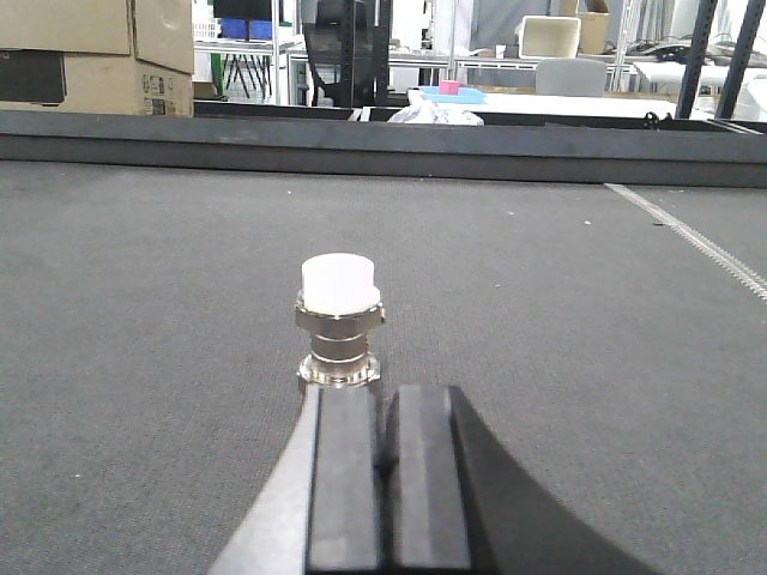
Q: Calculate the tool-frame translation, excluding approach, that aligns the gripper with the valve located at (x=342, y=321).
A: left: 0.020 metres / down: 0.074 metres
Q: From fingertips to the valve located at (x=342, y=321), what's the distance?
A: 0.211 metres
